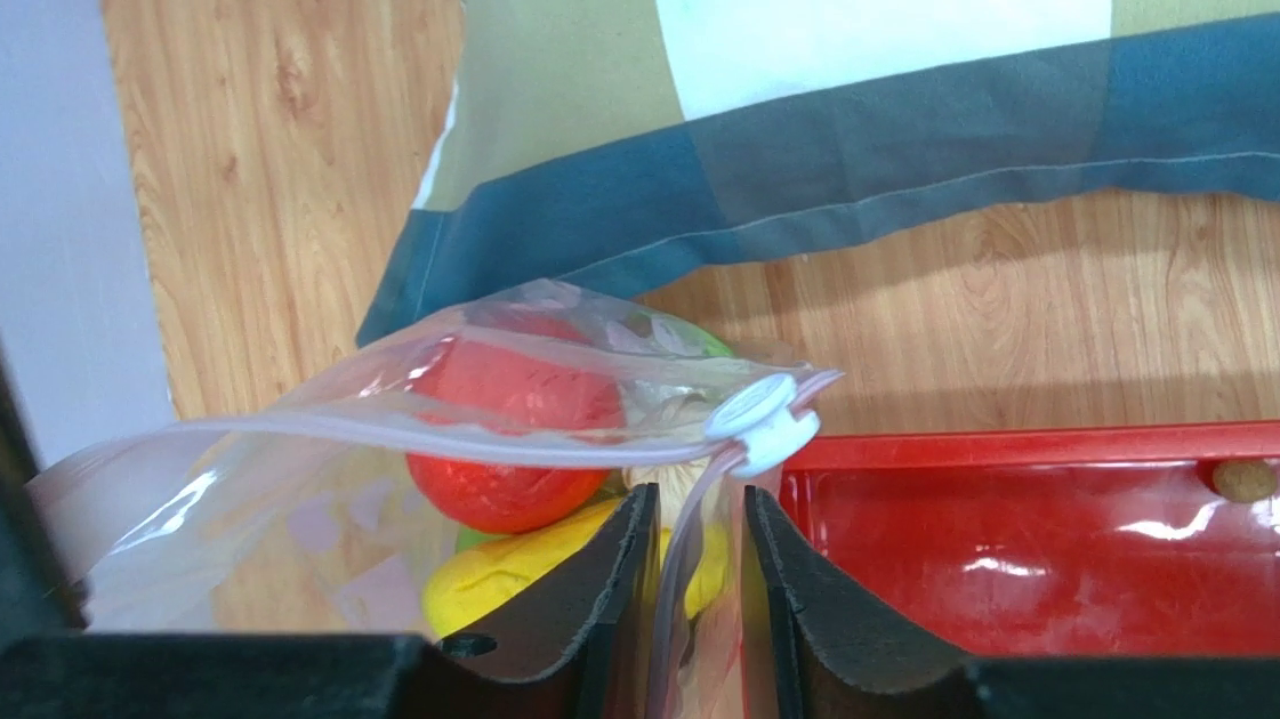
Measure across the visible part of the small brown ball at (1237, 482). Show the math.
Physical size ≈ 2.6 cm
Opposite edges: (1213, 482), (1278, 482)
Size in the image = 1278 − 1213 = 65 px
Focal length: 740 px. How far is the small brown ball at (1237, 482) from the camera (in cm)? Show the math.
Distance = focal length × physical size / size in the image = 740 × 2.6 / 65 = 29.6 cm
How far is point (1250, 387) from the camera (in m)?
0.326
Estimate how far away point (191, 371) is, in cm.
50.8
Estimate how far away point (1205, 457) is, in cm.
26.8
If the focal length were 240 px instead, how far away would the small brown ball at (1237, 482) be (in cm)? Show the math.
Distance = focal length × physical size / size in the image = 240 × 2.6 / 65 = 9.6 cm
